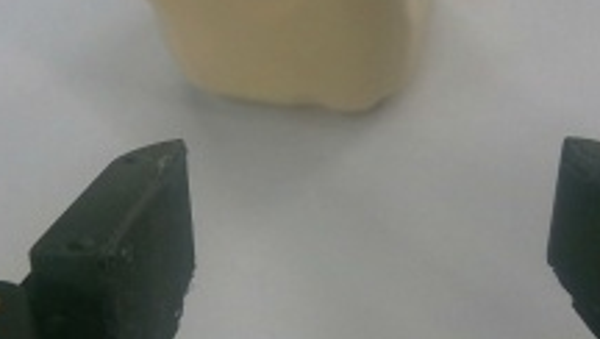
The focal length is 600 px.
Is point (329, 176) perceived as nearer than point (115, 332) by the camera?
No

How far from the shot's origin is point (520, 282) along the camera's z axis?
16.2 cm

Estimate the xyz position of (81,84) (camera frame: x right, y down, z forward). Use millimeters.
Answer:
(-79, -30, 223)

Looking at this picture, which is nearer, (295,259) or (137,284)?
(137,284)

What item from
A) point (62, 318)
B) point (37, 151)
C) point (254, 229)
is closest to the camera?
point (62, 318)

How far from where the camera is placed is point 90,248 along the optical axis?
70 mm

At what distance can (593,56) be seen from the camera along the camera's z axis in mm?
203

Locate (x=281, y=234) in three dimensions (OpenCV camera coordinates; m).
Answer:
(-0.005, 0.020, 0.179)

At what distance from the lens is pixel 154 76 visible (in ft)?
0.725

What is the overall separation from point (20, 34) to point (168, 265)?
0.191m

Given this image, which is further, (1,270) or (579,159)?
(1,270)

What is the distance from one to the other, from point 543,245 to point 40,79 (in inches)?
7.22

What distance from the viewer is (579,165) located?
90mm

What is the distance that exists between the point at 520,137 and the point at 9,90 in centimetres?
18.1

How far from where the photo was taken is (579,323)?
154 mm

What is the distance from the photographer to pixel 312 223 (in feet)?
0.591

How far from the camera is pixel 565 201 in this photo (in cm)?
9.3

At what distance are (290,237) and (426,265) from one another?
0.132 ft

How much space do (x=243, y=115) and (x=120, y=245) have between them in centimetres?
13.6

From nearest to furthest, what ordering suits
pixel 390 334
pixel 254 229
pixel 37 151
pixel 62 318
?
pixel 62 318 → pixel 390 334 → pixel 254 229 → pixel 37 151

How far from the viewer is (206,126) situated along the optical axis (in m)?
0.206

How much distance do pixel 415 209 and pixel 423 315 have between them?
33 millimetres

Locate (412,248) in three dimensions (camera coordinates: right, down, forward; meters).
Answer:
(0.033, 0.023, 0.172)
